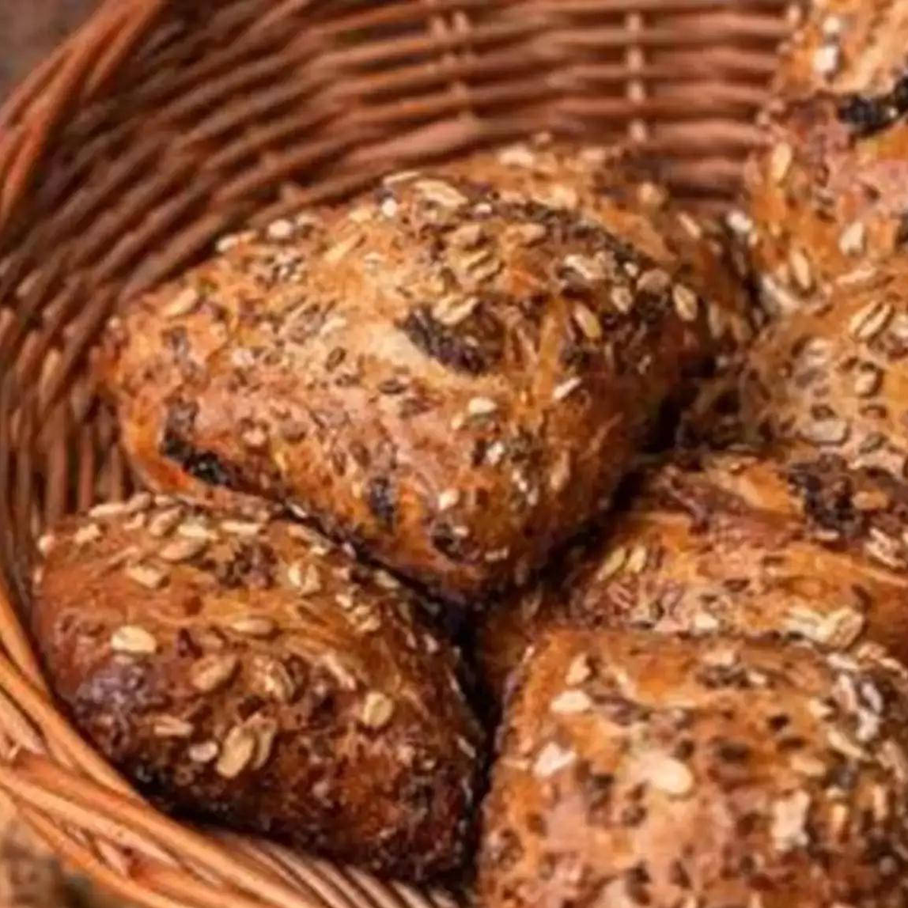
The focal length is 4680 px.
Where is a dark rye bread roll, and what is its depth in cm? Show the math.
Position in the image: (414, 371)
Edge pixels: (106, 385), (709, 357)
Apparent size = √((709 - 106)² + (385 - 357)²) = 604 px
True size ≈ 10.8 cm
Depth = focal length · true size / apparent size = 4680 · 10.8 / 604 = 83.7 cm
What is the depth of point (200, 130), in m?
0.914
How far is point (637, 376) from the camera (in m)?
0.844
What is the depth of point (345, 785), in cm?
80.1
